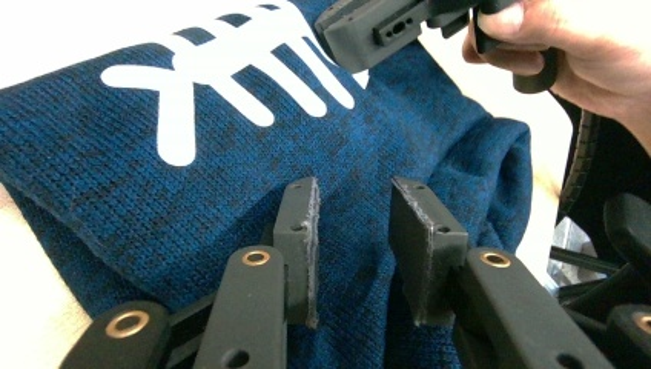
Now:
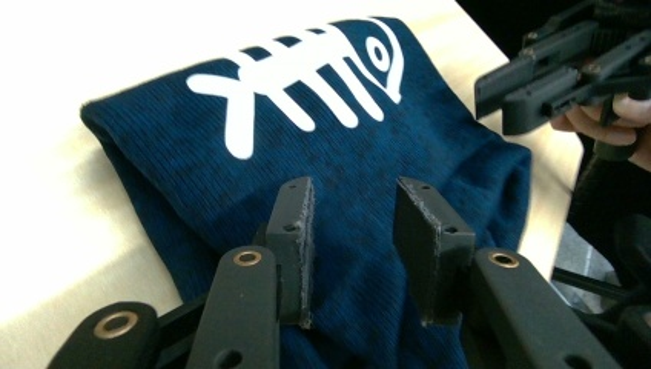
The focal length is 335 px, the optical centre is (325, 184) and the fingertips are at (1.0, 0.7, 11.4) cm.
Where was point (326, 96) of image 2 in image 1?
[285, 81]
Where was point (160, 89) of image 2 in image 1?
[60, 86]
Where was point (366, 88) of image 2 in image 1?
[331, 71]
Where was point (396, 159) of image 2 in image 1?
[372, 153]
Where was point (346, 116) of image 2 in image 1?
[312, 104]
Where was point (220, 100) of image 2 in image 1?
[148, 95]
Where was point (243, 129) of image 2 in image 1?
[181, 130]
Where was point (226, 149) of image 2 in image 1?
[158, 158]
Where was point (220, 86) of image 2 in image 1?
[148, 78]
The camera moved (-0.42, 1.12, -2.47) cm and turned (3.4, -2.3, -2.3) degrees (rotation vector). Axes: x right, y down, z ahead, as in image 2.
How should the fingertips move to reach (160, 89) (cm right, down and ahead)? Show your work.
Same point in image 1: (60, 86)
Lens distortion: small
Without the rotation = (60, 86) rotated by (-3.4, 2.3, 2.3) degrees = (89, 100)
Parallax in x = 89 - 160 = -71 px
Pixels from centre = 89 - 325 = -236 px
Depth = (focal length * move right - pixels from centre * move ahead) / parallax = (335 * (-0.42) - (-236) * (-2.47)) / (-71) = (-140.7 - 582.92) / (-71) = -723.62 / (-71) = 10.2 cm
Right of the camera = (x - centre x) * depth / focal length = (160 - 325) * 10.2 / 335 = -5.0 cm
Down from the camera = (y - centre y) * depth / focal length = (89 - 184) * 10.2 / 335 = -2.9 cm
Offset = (right, down, depth) - fingertips = (-5.0, -2.9, 10.2) - (1.0, 0.7, 11.4) = (-6.0, -3.6, -1.2) cm
If I closed now, would that point be between the fingertips? no
